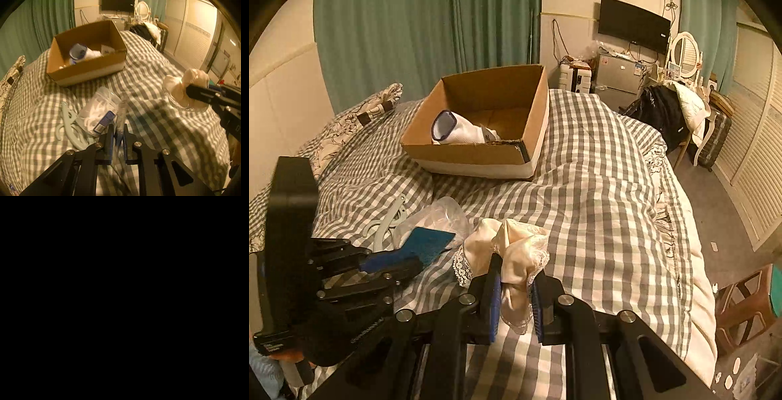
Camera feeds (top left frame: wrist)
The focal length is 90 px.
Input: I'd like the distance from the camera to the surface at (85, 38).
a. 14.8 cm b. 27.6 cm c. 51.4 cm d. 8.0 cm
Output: b
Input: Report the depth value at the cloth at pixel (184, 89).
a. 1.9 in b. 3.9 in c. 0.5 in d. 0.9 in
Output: b
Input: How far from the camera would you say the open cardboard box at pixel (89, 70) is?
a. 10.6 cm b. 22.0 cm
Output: b
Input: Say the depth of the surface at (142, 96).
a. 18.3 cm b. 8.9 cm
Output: a
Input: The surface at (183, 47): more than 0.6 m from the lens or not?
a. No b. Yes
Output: b
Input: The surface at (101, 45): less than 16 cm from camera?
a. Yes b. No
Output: b
